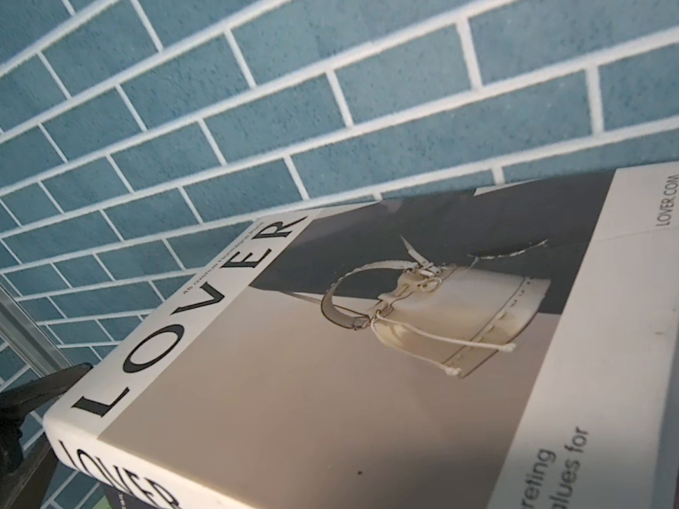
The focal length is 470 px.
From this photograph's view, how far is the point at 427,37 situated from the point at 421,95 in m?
0.031

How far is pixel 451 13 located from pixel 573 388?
223mm

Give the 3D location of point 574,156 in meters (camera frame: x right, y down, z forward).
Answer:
(0.146, -0.056, 0.286)

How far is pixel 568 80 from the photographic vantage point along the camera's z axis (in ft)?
0.884

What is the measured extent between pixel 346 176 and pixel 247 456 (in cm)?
24.0

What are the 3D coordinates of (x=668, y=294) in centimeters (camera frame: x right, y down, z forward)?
(11.1, 1.2, 14.5)

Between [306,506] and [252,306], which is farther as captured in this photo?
[252,306]

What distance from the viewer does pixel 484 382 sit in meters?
0.147

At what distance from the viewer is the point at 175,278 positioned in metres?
0.539

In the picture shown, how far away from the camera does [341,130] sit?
34.8 centimetres

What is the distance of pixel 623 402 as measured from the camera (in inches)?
4.72

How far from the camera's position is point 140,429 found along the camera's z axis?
0.654 ft

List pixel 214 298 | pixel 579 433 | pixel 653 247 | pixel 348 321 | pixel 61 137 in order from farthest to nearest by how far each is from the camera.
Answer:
pixel 61 137 > pixel 214 298 > pixel 348 321 > pixel 653 247 > pixel 579 433

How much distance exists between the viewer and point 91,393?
237mm

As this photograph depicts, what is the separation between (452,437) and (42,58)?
45.7cm

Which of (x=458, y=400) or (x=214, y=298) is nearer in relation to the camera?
(x=458, y=400)

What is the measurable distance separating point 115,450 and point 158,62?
0.938ft

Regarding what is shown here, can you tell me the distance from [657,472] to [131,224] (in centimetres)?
50.9

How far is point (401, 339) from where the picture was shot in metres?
0.183

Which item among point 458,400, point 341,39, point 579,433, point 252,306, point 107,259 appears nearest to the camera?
point 579,433

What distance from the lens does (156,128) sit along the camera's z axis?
0.432 metres

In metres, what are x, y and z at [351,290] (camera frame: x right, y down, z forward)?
(0.007, 0.018, 0.232)
